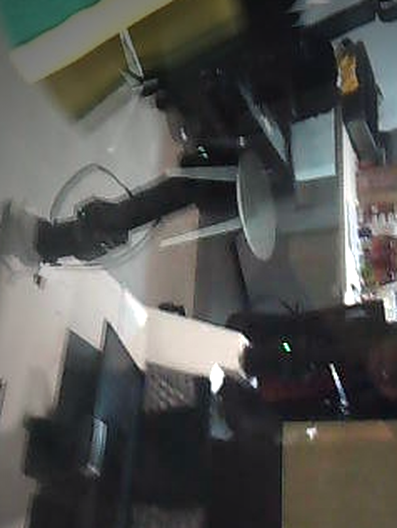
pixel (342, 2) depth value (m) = 3.80
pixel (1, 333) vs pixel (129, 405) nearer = pixel (1, 333)
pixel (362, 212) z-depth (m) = 4.02
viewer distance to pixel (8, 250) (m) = 1.08
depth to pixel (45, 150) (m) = 2.63
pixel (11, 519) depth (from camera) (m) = 1.00
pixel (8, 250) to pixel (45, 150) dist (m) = 1.62
